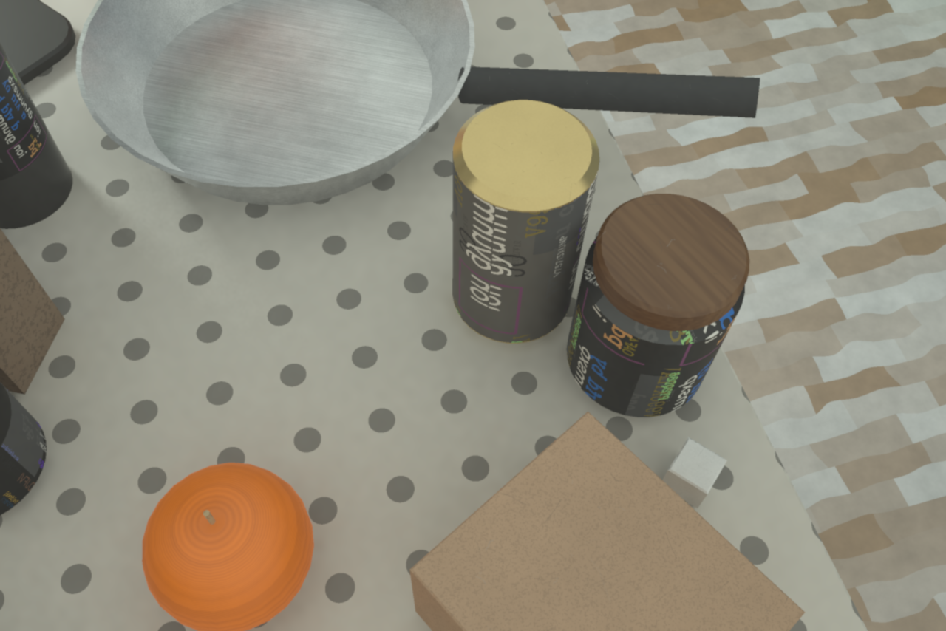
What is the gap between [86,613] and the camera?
0.40 meters

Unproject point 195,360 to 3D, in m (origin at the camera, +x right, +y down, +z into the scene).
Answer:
(-0.148, 0.024, 0.471)

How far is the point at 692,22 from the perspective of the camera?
1773 mm

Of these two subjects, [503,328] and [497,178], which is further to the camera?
[503,328]

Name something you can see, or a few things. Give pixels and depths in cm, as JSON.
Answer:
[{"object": "block", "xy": [694, 472], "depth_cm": 42.1}, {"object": "jar", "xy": [655, 303], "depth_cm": 37.6}]

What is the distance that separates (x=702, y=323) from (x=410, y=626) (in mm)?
189

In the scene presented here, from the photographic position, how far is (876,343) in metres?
1.39

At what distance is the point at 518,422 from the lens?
0.46m

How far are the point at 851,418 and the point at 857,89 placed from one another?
709mm

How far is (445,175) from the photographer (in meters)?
0.54

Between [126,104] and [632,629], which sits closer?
[632,629]

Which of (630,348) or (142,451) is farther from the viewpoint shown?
(142,451)

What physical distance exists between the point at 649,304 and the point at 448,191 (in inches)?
7.73

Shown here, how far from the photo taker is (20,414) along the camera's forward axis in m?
0.41

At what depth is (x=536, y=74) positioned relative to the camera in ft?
1.69

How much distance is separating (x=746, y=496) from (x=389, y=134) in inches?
11.82

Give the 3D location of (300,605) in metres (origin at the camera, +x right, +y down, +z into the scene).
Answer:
(-0.079, 0.133, 0.405)

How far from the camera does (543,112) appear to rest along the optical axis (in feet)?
1.33
